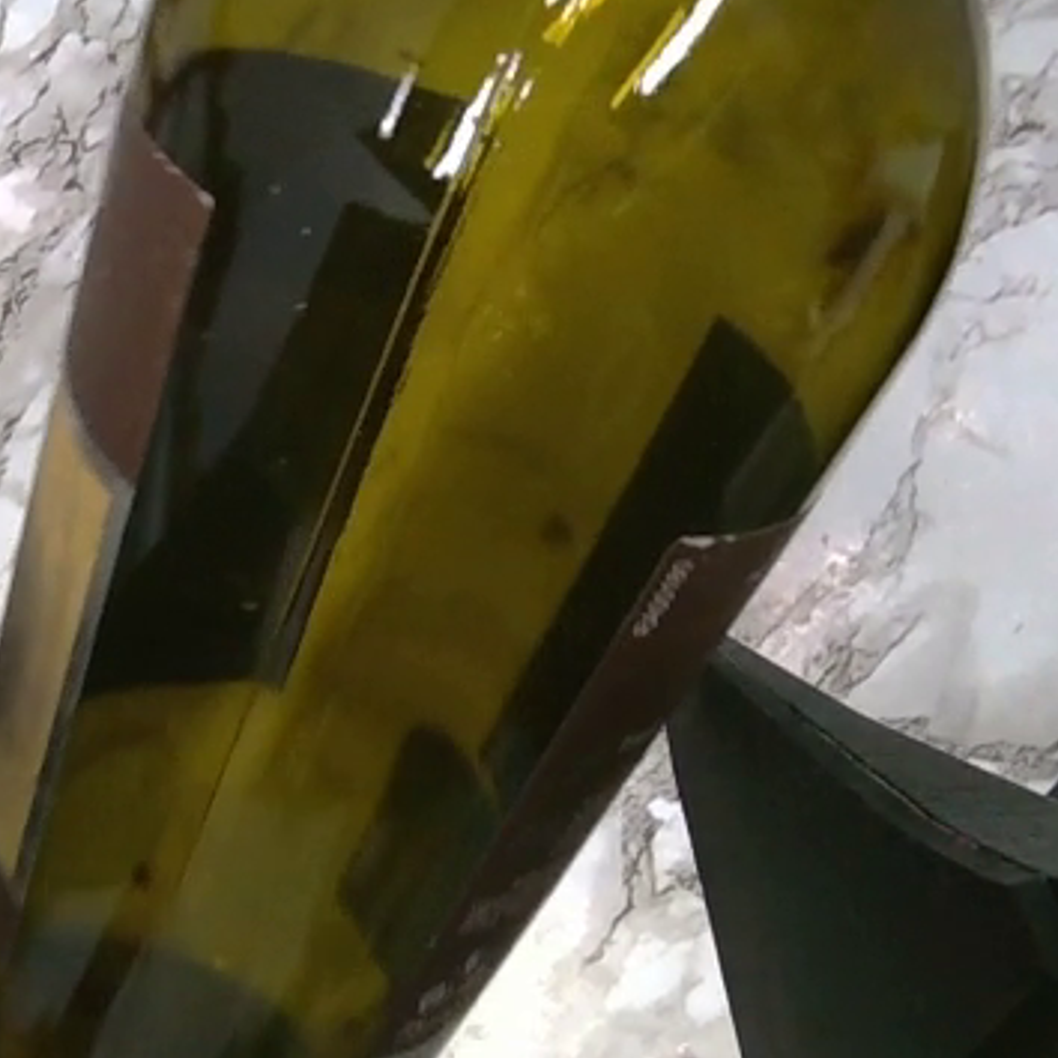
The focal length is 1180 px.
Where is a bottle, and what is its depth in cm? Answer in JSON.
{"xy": [542, 162], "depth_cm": 7.9}
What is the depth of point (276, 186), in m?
0.083
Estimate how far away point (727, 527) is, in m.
0.093
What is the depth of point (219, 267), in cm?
8.7
